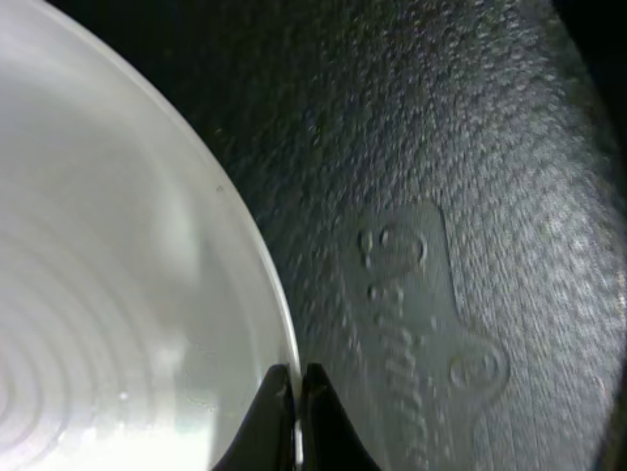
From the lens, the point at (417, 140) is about 0.10 meters away.
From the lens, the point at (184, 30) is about 0.09 meters away.
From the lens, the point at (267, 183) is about 0.10 meters away.
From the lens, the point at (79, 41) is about 0.09 meters away.
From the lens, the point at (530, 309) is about 0.11 meters away.
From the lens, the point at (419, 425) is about 0.12 meters away.
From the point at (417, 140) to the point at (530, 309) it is 0.06 meters.
